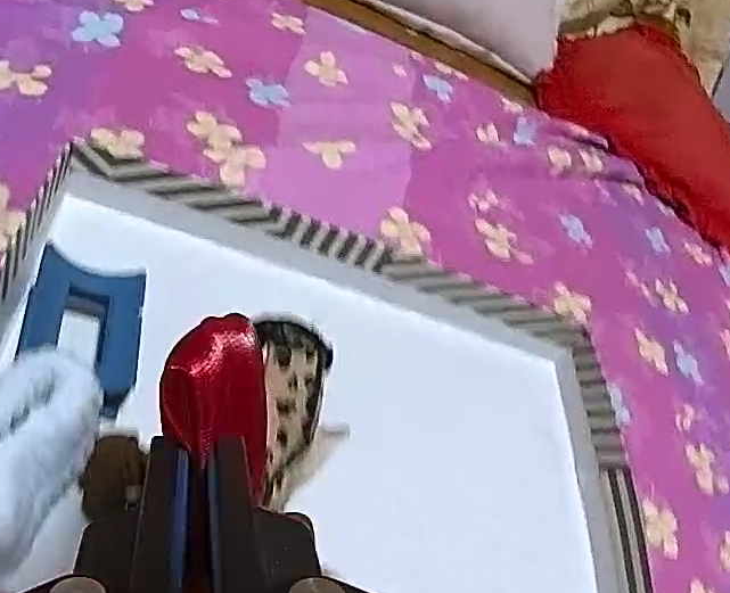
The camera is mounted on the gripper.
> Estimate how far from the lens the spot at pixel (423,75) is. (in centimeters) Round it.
67 centimeters.
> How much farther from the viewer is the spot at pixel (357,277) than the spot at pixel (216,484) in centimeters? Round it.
29 centimeters.
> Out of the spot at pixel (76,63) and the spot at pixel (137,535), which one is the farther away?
The spot at pixel (76,63).
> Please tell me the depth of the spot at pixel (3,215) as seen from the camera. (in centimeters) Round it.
31 centimeters.
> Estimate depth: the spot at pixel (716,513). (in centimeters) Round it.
44 centimeters.
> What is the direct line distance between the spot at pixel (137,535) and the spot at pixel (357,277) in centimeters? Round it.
31 centimeters.
